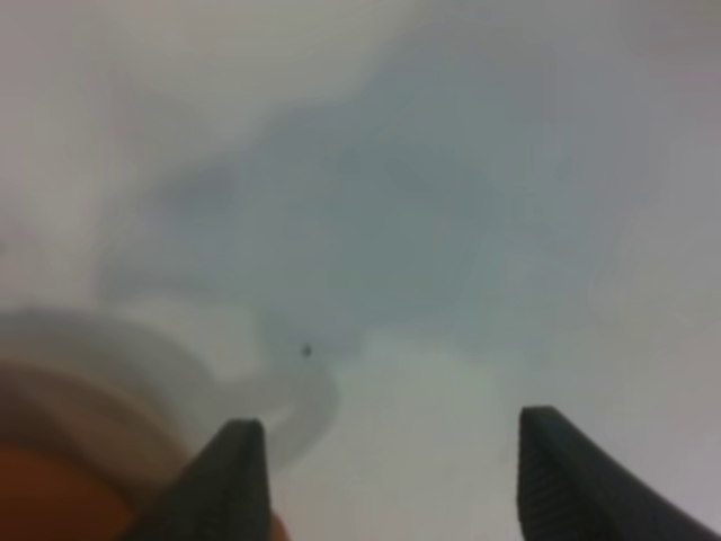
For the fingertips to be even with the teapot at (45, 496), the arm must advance three centimetres.
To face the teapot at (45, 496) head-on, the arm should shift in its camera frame down.
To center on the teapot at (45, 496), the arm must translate left.
